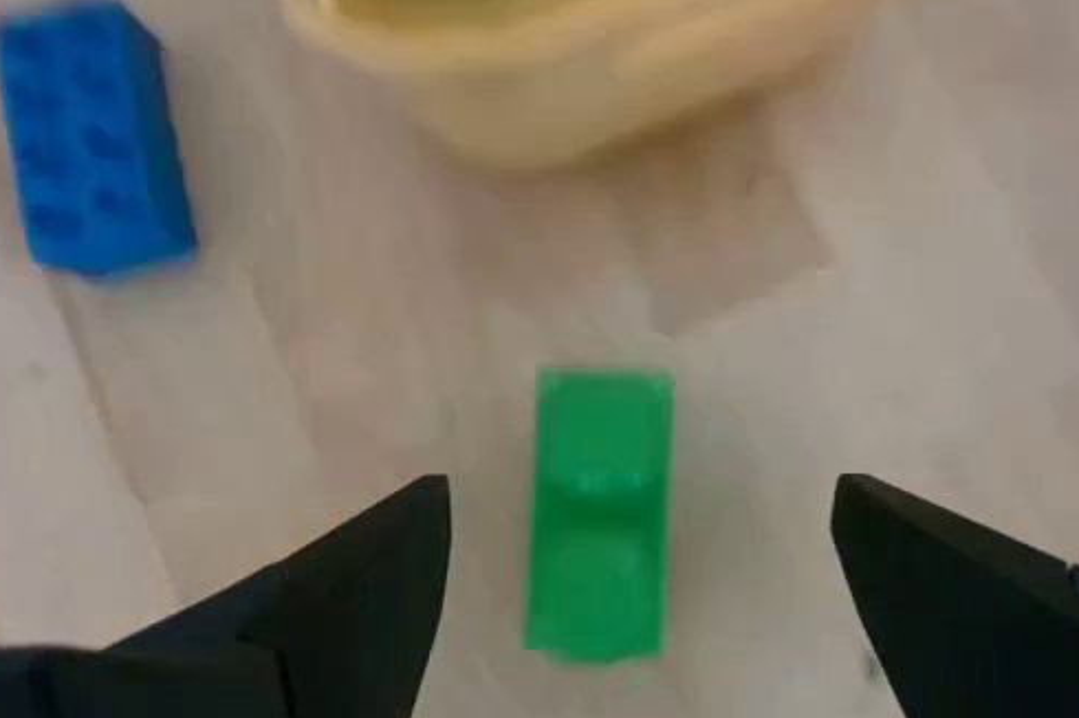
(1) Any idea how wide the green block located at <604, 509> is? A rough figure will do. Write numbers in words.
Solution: twenty-nine millimetres
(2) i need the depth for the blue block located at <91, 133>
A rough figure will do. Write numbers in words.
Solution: one hundred sixty-five millimetres
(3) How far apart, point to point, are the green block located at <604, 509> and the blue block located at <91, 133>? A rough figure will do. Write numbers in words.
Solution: one hundred forty-eight millimetres
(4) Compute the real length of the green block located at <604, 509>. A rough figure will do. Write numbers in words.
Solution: sixty-one millimetres
